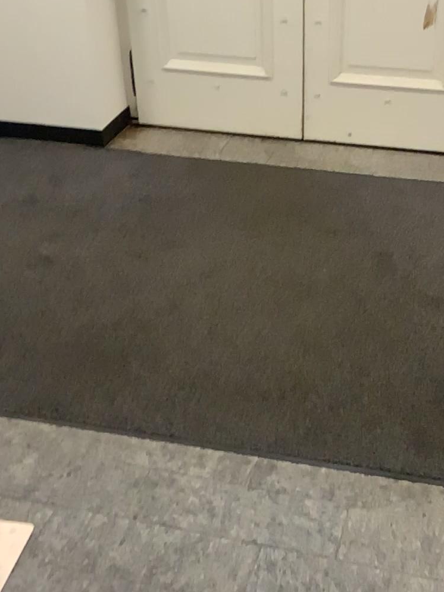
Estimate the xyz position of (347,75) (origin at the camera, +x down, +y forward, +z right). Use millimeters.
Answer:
(-1052, 4498, 601)

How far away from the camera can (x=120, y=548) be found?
2589 mm

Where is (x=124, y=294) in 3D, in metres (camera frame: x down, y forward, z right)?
(-0.01, 3.66, -0.37)

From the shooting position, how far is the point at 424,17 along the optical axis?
425cm

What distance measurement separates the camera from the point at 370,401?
121 inches

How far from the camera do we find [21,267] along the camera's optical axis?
385 cm

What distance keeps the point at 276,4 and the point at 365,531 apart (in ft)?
8.95

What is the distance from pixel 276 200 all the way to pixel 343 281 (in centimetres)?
76

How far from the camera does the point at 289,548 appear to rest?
2560 mm

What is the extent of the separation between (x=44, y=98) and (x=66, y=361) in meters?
1.91

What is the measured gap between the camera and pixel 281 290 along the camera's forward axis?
12.0 feet

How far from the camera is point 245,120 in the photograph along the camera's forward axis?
4774mm

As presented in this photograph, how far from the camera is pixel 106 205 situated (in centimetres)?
430

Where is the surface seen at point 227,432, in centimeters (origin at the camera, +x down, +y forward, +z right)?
(43, 298, 2)

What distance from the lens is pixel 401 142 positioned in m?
4.58
